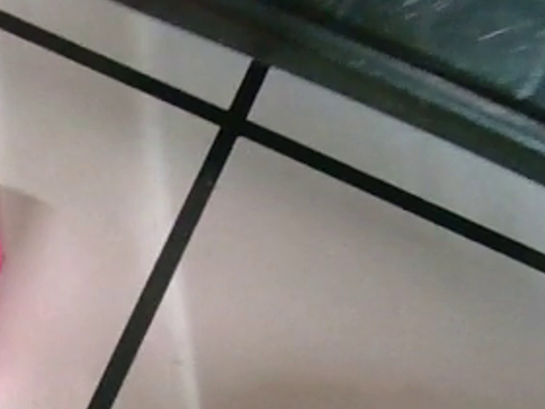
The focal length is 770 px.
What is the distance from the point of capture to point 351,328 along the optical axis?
14.4 centimetres

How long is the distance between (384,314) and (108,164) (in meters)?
0.059

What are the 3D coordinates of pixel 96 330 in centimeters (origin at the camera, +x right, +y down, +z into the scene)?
(-3.1, 2.2, 13.4)

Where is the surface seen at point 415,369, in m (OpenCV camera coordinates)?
(0.026, 0.030, 0.144)

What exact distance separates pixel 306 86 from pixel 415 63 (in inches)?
1.45

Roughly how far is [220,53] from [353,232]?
0.146ft

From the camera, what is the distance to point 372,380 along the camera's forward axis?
14.2 centimetres

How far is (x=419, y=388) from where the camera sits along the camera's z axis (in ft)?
0.469

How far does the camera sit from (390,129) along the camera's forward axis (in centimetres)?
16.0

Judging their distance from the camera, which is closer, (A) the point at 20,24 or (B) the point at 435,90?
(B) the point at 435,90

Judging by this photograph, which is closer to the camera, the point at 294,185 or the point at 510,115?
the point at 510,115

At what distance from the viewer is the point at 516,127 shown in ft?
0.418

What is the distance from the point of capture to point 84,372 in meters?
0.131

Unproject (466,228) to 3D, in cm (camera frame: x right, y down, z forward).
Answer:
(3.7, 0.5, 15.6)

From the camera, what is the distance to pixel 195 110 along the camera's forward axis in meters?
0.152

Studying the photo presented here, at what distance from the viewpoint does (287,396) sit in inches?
5.40

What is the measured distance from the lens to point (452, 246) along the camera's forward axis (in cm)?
15.4

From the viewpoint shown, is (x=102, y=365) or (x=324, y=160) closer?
(x=102, y=365)

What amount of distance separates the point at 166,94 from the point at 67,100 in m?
0.019

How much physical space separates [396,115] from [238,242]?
1.43 inches

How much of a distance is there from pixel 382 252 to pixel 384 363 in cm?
2.1
